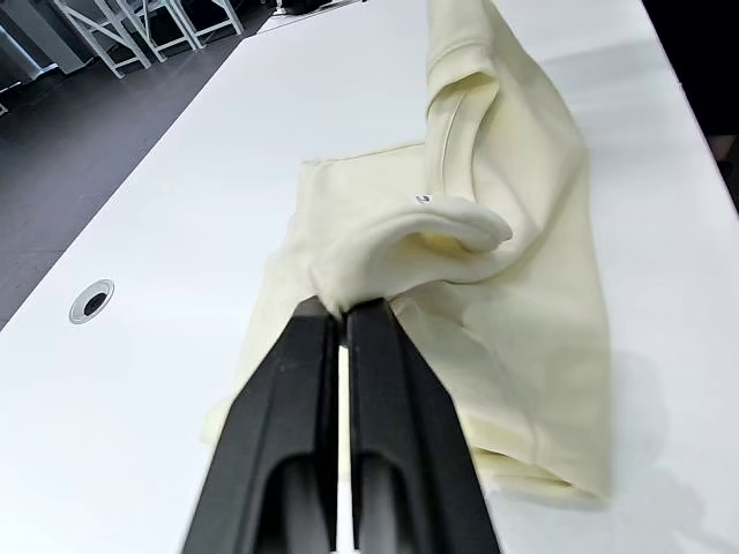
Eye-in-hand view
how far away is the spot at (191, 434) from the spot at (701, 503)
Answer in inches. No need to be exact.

around 12 in

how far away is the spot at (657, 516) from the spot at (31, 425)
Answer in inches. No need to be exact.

around 19 in

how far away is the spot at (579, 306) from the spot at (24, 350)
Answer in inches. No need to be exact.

around 22 in

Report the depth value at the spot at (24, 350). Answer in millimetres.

around 394 mm

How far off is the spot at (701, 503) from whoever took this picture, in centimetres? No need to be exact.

around 15 cm

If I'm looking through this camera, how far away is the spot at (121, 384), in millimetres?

around 323 mm

